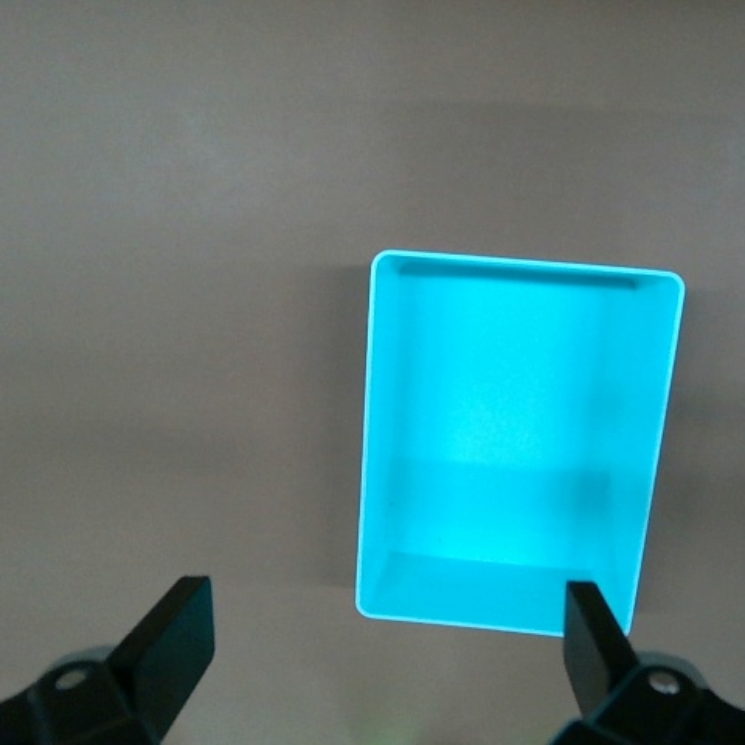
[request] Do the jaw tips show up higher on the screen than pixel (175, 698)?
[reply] Yes.
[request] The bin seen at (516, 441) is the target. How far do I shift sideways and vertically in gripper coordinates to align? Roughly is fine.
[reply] Right: 91 mm, then down: 48 mm.
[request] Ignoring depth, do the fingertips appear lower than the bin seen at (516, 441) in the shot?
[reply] Yes.
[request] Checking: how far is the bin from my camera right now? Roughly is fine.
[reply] 559 mm.
